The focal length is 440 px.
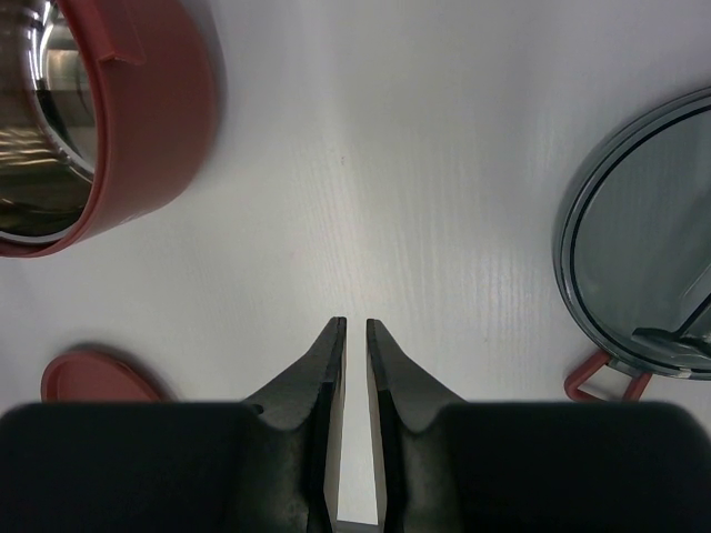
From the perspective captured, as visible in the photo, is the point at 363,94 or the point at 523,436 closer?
the point at 523,436

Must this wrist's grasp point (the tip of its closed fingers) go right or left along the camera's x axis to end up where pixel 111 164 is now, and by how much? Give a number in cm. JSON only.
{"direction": "left", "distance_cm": 9.7}

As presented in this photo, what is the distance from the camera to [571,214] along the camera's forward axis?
0.209m

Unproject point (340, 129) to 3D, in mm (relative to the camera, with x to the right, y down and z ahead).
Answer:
(-10, -76, 234)

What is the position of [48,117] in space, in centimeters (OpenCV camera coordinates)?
(-19.7, -9.8, 27.2)

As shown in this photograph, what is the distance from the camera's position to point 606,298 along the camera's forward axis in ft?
0.717

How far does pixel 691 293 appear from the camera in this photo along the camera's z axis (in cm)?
20.9

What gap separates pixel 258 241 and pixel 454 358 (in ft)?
0.466

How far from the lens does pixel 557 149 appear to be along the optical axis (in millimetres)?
210

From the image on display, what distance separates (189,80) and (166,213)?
102 mm

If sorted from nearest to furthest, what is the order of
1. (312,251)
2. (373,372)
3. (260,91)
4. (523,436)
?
(523,436) < (373,372) < (260,91) < (312,251)

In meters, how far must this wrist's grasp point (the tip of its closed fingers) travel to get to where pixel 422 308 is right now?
0.119

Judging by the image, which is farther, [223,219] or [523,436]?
[223,219]

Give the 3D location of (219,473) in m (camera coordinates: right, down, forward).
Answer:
(-0.011, 0.016, 0.033)

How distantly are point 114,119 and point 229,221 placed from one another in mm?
112

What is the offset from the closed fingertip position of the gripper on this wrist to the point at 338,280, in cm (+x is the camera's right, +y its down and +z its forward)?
(-1.2, -1.4, 11.9)

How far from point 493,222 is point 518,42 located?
0.086 m

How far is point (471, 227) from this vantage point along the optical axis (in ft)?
0.772

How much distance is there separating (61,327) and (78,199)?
14.7 cm

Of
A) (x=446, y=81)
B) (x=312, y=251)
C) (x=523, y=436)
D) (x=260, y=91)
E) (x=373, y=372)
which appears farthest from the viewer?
(x=312, y=251)

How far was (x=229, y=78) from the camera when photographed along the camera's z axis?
9.39 inches

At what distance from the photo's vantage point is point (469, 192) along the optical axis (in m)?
0.229

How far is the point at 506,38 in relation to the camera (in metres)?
0.198

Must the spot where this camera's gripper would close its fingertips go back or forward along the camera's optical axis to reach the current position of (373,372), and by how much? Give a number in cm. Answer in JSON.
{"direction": "back", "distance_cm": 4.7}

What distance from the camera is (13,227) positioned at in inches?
8.18

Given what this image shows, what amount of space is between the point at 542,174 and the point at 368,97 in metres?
0.097
